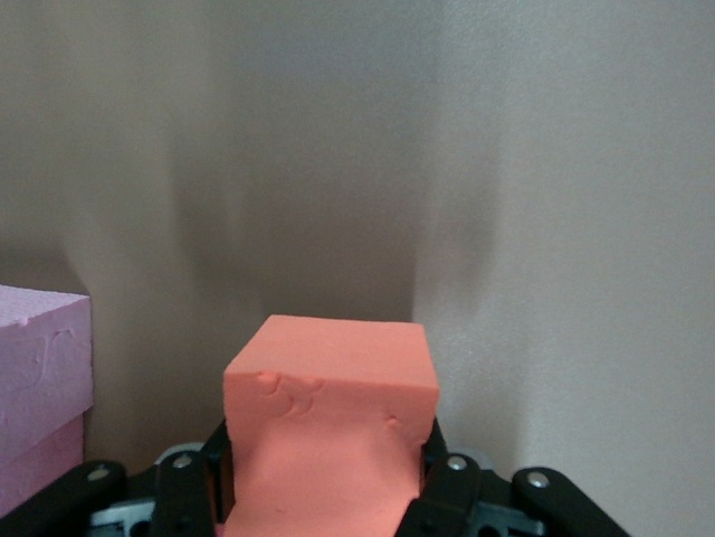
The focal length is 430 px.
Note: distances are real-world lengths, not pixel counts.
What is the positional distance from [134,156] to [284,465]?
16.2 centimetres

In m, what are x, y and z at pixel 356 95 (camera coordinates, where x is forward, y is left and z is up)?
(0.187, 0.002, 0.077)

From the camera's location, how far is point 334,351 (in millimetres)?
139

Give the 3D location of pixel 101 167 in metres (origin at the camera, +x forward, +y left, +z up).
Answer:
(0.209, 0.126, 0.051)

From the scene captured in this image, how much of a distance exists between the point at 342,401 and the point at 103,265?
16.3cm

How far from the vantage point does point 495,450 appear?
0.207 m

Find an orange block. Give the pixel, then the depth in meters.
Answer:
(331, 431), 0.124 meters

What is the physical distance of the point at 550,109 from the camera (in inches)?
6.97

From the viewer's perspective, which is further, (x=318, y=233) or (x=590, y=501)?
(x=318, y=233)

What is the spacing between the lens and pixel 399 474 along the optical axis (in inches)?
4.95

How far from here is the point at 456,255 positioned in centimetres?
19.3

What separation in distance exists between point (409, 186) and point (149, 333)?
15.1cm

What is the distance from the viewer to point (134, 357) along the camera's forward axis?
0.226m

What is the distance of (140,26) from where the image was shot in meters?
0.194

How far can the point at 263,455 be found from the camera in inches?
4.98

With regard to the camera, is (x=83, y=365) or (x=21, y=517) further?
(x=83, y=365)

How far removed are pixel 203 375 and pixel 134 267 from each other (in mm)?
64

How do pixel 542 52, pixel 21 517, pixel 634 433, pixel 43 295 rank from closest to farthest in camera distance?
pixel 21 517 → pixel 542 52 → pixel 634 433 → pixel 43 295
